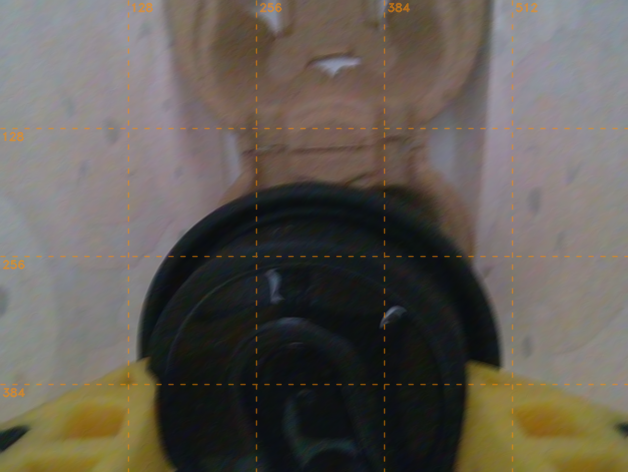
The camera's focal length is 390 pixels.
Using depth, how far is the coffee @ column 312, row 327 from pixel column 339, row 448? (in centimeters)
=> 2.7
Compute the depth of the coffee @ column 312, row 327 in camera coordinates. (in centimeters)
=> 7.8
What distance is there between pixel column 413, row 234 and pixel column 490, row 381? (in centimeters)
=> 3.5
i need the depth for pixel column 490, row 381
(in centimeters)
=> 7.9
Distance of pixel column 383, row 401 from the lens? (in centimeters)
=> 7.8
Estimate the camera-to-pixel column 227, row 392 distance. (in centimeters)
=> 8.1
